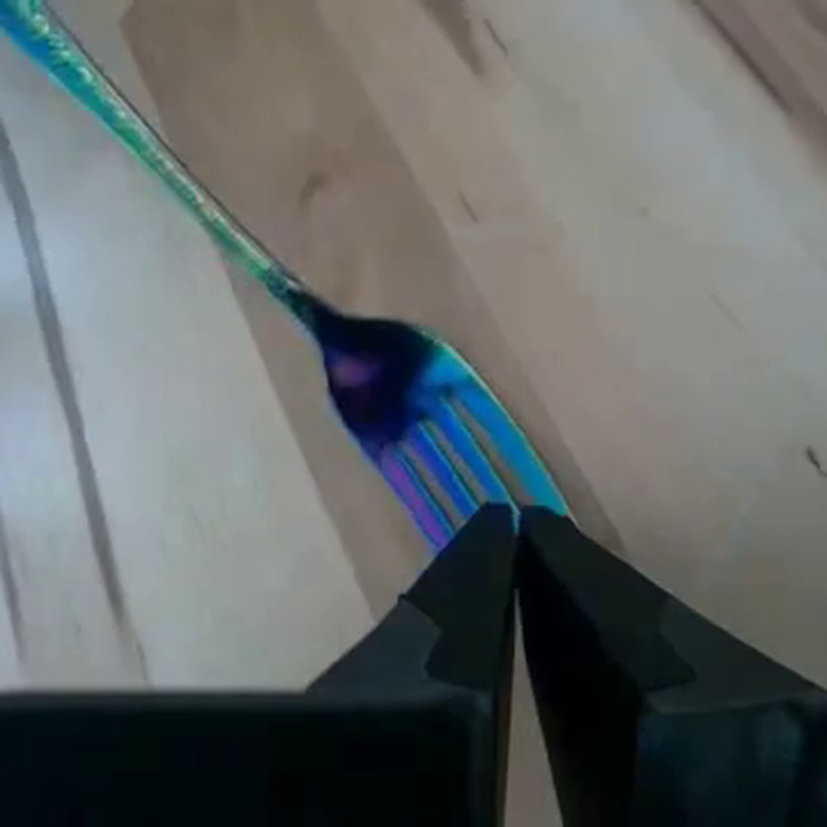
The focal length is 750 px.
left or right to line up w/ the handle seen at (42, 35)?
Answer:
Left.
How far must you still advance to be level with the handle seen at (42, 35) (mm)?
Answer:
About 114 millimetres.
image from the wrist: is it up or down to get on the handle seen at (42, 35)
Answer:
Up.
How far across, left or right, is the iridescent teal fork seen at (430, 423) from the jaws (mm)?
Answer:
Left by 14 millimetres.
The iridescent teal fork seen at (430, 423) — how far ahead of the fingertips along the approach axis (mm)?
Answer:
About 21 millimetres.
